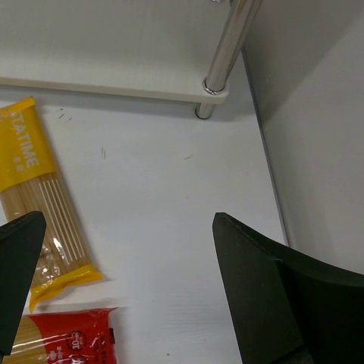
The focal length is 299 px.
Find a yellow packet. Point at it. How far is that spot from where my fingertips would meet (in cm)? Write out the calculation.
Where the fingertips would meet: at (128, 218), depth ≈ 14.9 cm
Yellow packet: at (35, 200), depth ≈ 37.9 cm
Forward = object depth − fingertip depth = 37.9 − 14.9 = 23.0 cm
Right of the fingertips ≈ -12.7 cm
Down from the fingertips ≈ 0.7 cm
Straight-line distance = √(forward² + right² + down²) = √(23.0² + (-12.7)² + 0.7²) = 26.3 cm
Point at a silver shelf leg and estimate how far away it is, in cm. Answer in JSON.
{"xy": [227, 45], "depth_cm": 31.1}
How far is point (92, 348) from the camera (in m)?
0.316
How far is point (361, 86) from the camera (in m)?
0.303
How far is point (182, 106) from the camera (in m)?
0.452
